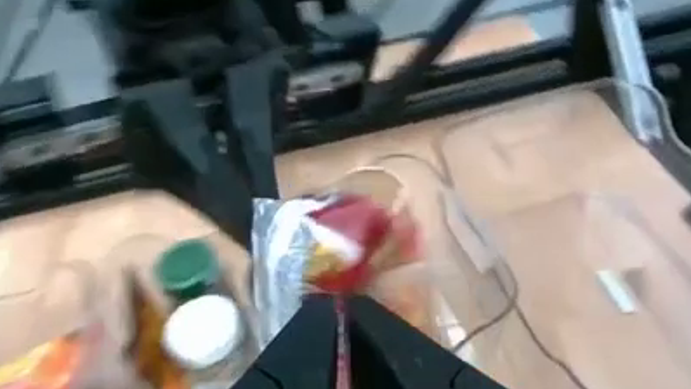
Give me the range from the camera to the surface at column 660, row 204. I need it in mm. 499 millimeters
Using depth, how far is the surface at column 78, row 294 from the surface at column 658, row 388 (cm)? 47.9 centimeters
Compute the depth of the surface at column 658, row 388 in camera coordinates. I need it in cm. 38.3 centimeters
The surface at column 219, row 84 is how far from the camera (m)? 0.233 meters
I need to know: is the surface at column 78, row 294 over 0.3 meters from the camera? yes
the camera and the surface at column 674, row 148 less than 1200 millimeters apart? yes
